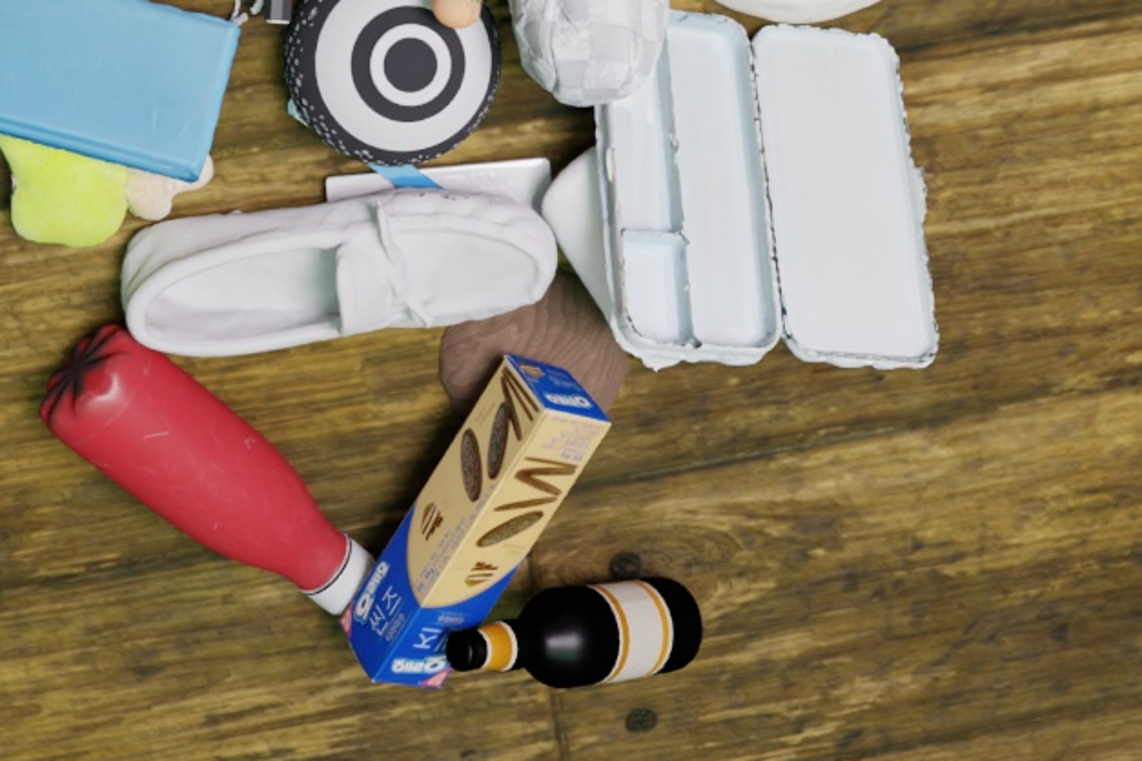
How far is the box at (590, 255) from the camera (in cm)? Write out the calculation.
Edges: (570, 161), (654, 370)
True span parallel to the image plane ≈ 13.2 cm
Span in the image = √((654 - 570)² + (370 - 161)²) = 225 px
Focal length ≈ 1670 px
Distance = focal length × true span / span in the image = 1670 × 13.2 / 225 = 98.0 cm
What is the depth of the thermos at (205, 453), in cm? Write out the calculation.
Edges: (63, 359), (361, 584)
True span parallel to the image plane ≈ 22.0 cm
Span in the image = √((361 - 63)² + (584 - 359)²) = 373 px
Distance = focal length × true span / span in the image = 1670 × 22.0 / 373 = 98.5 cm
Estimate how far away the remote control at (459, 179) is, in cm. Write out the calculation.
Edges: (324, 183), (549, 183)
True span parallel to the image plane ≈ 13.1 cm
Span in the image = 549 - 324 = 225 px
Distance = focal length × true span / span in the image = 1670 × 13.1 / 225 = 97.2 cm
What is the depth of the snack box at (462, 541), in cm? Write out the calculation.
Edges: (569, 371), (376, 681)
True span parallel to the image plane ≈ 21.4 cm
Span in the image = √((569 - 376)² + (681 - 371)²) = 365 px
Distance = focal length × true span / span in the image = 1670 × 21.4 / 365 = 97.9 cm
